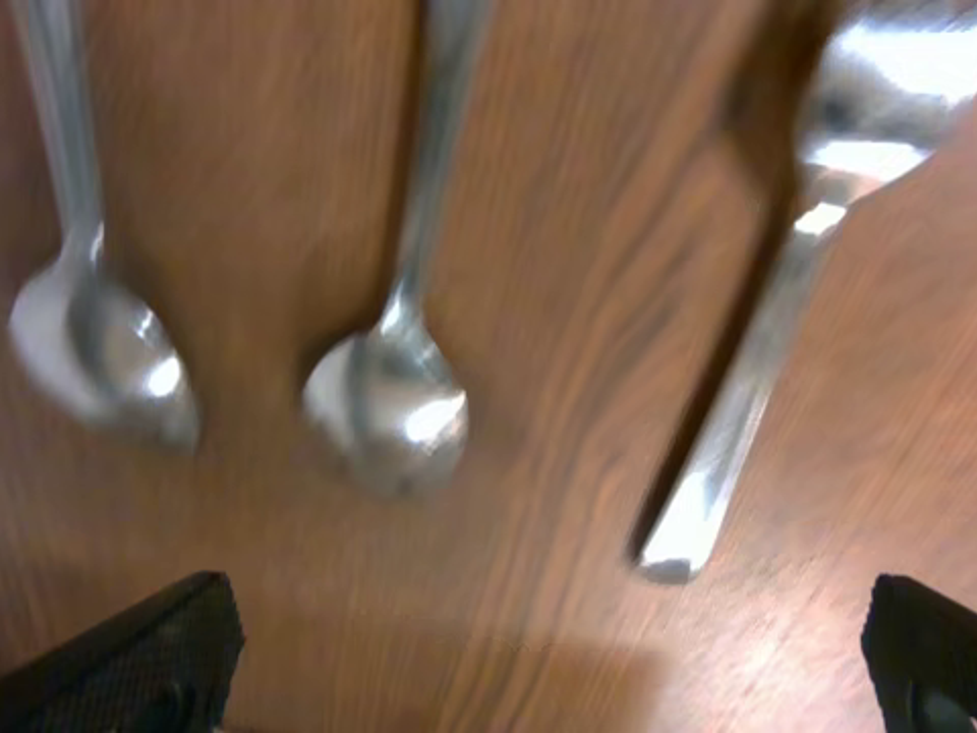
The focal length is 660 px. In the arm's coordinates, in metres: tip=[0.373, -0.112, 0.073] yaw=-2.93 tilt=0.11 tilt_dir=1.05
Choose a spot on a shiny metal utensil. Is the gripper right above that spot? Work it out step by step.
Shiny metal utensil: at (908, 58)
Where the gripper would land: (569, 345)
Error right in the picture ≈ 0.066 m
Error up in the picture ≈ 0.068 m
Picture right, in the arm's axes = (cos(yaw), sin(yaw)) = (cos(-2.93), sin(-2.93)) = (-0.978, -0.210)
Picture up, in the arm's axes = (-sin(yaw), cos(yaw)) = (0.210, -0.978)
Move = error right * picture right + error up * picture up = 0.066 * (-0.978, -0.210) + 0.068 * (0.210, -0.978) = (-0.050, -0.080) m
New position = tip + move = (0.373, -0.112) + (-0.050, -0.080) = (0.323, -0.192) m
Length of the move = sqrt((-0.050)^2 + (-0.080)^2) = 0.094 m
Lined up (within 0.02 m)? 0.094 >= 0.02, so no
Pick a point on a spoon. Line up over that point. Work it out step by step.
Spoon: at (383, 393)
Where the gripper would land: (569, 345)
Error right in the picture ≈ -0.048 m
Error up in the picture ≈ -0.015 m
Picture right, in the arm's axes = (cos(yaw), sin(yaw)) = (cos(-2.93), sin(-2.93)) = (-0.978, -0.210)
Picture up, in the arm's axes = (-sin(yaw), cos(yaw)) = (0.210, -0.978)
Move = error right * picture right + error up * picture up = -0.048 * (-0.978, -0.210) + (-0.015) * (0.210, -0.978) = (0.044, 0.025) m
New position = tip + move = (0.373, -0.112) + (0.044, 0.025) = (0.417, -0.087) m
Length of the move = sqrt(0.044^2 + 0.025^2) = 0.051 m
Lined up to begin with (within 0.02 m)? 0.051 >= 0.02, so no
